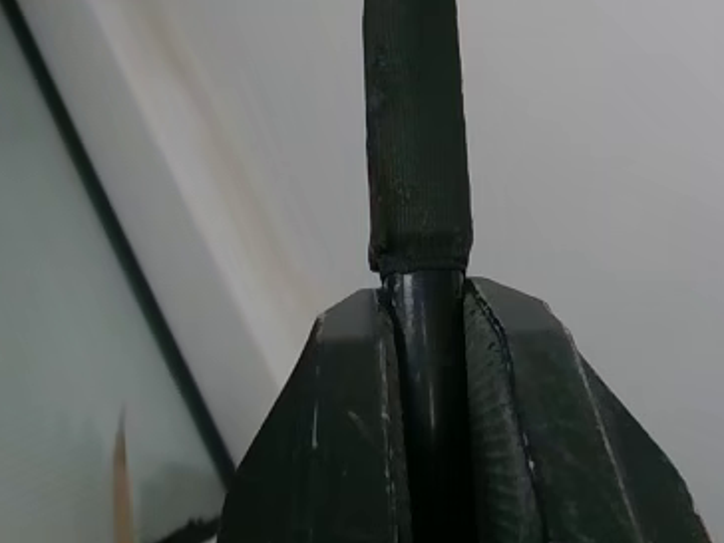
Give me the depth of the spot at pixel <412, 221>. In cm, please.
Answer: 10
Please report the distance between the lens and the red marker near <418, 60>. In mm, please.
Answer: 102
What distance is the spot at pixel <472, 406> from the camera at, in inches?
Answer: 3
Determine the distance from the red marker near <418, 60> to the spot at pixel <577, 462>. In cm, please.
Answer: 6
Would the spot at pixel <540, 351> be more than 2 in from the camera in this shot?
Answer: yes
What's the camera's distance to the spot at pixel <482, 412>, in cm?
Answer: 8
